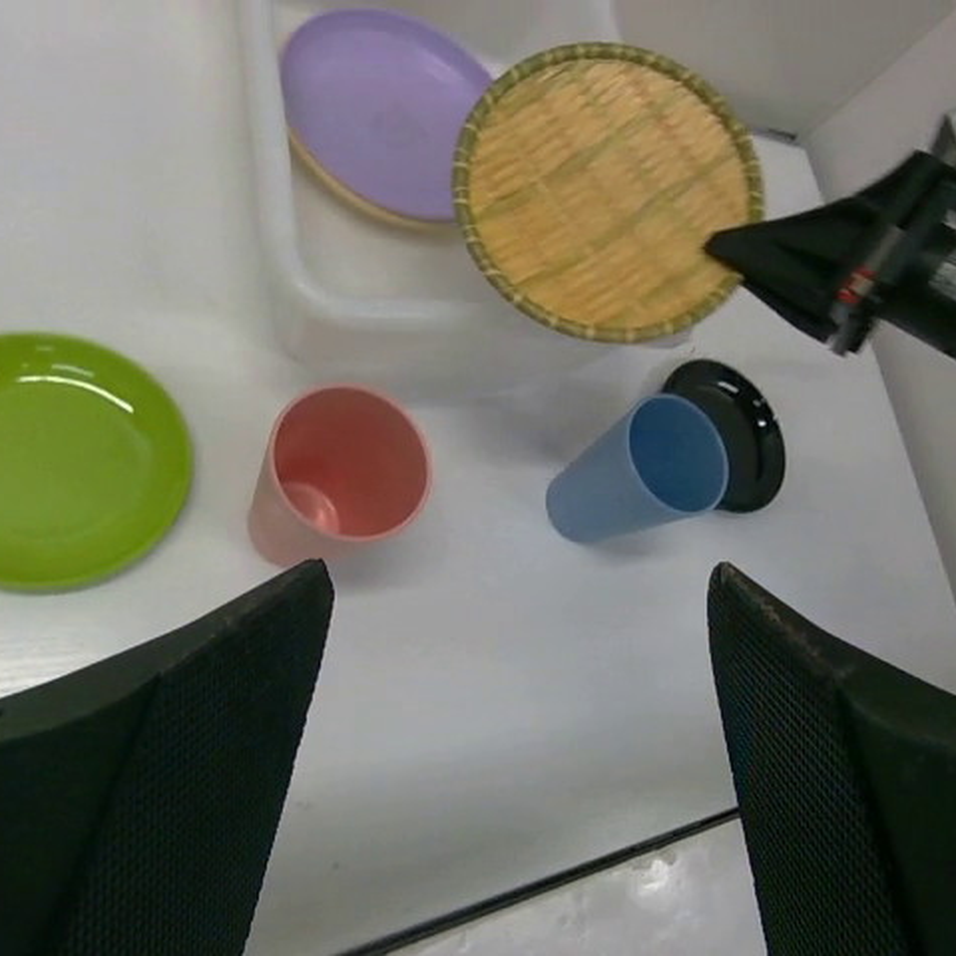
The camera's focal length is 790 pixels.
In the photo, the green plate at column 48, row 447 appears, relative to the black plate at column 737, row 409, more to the left.
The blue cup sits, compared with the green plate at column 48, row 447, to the right in the photo.
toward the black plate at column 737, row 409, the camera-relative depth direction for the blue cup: farther
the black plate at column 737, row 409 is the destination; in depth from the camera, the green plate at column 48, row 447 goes farther
